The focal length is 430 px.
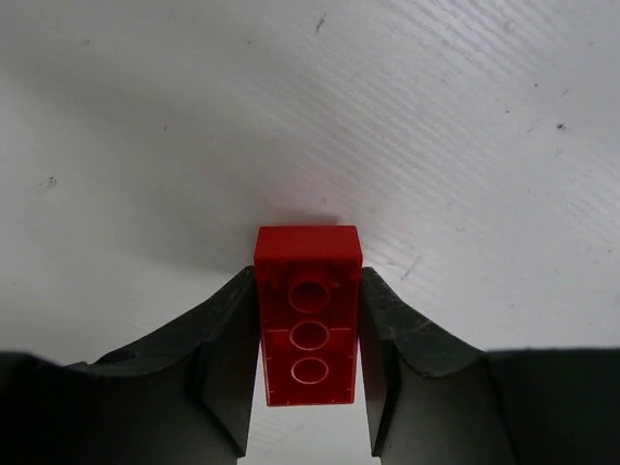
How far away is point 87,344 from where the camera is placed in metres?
0.164

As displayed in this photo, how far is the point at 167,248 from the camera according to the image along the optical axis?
0.482 feet

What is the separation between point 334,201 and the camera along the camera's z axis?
0.142m

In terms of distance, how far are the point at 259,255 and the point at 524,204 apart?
0.311 ft

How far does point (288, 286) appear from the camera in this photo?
0.127 meters

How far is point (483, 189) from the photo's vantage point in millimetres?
144

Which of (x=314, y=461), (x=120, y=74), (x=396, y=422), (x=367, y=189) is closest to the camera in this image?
(x=396, y=422)

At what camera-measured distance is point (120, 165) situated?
0.432ft

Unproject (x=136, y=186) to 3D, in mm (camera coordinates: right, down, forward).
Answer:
(-55, -14, 136)

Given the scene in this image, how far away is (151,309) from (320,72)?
0.340 feet

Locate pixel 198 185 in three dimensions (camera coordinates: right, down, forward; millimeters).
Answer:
(-35, -15, 137)

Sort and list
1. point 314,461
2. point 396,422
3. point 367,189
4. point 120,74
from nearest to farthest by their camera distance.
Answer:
1. point 396,422
2. point 120,74
3. point 367,189
4. point 314,461

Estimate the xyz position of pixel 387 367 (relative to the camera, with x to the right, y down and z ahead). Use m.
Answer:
(0.014, 0.024, 0.075)

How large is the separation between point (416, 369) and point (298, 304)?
0.229 feet

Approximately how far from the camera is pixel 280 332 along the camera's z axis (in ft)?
0.448

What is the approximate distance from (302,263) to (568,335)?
0.432 ft

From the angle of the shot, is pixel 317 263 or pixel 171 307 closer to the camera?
pixel 317 263

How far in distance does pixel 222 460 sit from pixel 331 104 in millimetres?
97

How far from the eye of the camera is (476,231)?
0.152 m

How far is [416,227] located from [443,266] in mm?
21

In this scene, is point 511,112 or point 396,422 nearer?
point 396,422

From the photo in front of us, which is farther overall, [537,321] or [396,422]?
[537,321]

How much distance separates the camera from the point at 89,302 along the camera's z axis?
0.155m
